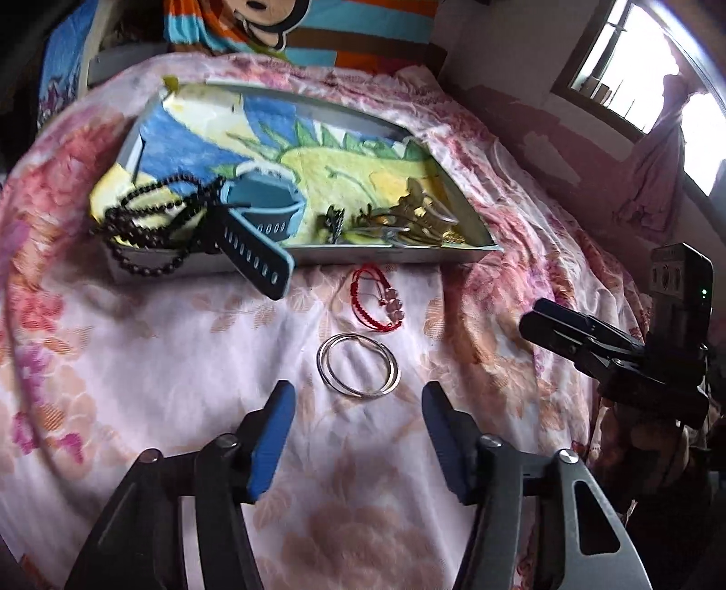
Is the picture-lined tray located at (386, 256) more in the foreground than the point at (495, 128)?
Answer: Yes.
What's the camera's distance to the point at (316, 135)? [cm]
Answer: Somewhere near 27.5 centimetres.
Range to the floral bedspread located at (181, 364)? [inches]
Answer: The camera is 4.5 inches from the floral bedspread located at (181, 364).
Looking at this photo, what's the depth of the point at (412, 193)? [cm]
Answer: The depth is 23.0 centimetres.
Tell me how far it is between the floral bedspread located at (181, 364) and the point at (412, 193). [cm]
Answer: About 22.1 centimetres apart.
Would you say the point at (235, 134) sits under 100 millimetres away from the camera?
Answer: No.
